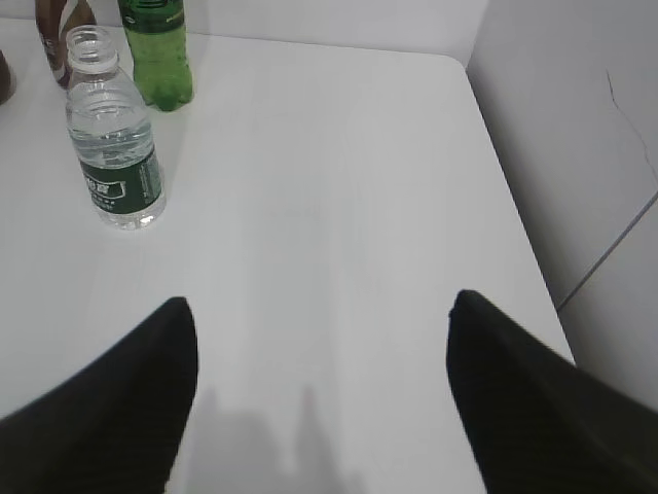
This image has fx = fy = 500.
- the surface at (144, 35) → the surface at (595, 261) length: 45 cm
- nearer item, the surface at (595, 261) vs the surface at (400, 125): the surface at (595, 261)
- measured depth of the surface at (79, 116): 35 cm
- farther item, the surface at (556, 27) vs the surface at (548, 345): the surface at (556, 27)
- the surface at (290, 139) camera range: 53 cm
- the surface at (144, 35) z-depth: 47 cm
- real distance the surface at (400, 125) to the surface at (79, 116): 33 cm
